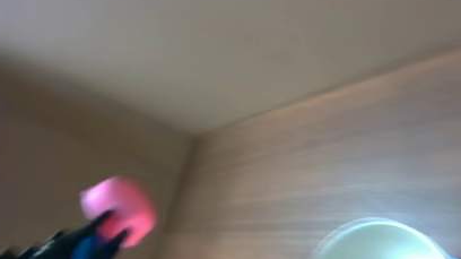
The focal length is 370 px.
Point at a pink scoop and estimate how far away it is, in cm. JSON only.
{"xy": [114, 195], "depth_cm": 35.7}
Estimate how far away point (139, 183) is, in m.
0.952
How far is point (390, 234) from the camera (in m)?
0.323
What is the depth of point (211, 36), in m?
0.567
